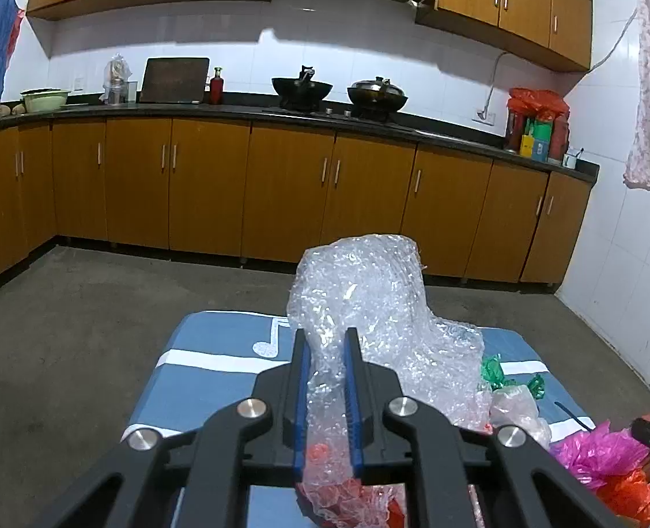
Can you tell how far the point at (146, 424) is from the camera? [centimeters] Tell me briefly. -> The point at (146, 424) lies at roughly 29.8 centimeters from the camera.
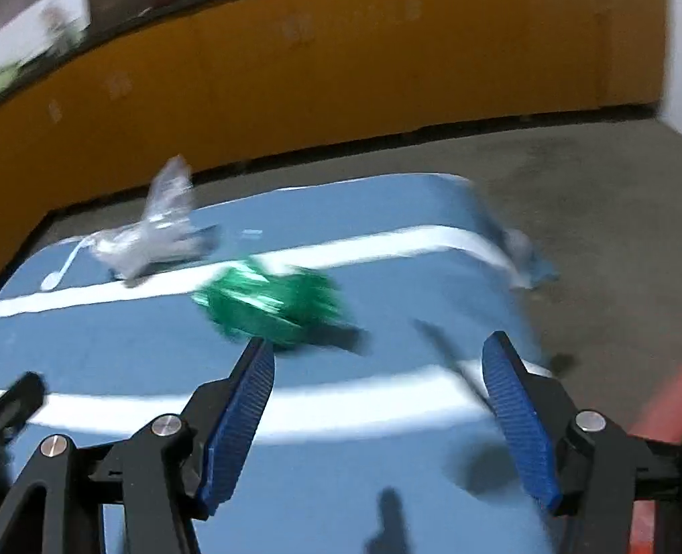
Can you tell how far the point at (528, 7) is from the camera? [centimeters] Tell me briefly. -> The point at (528, 7) lies at roughly 112.1 centimeters from the camera.
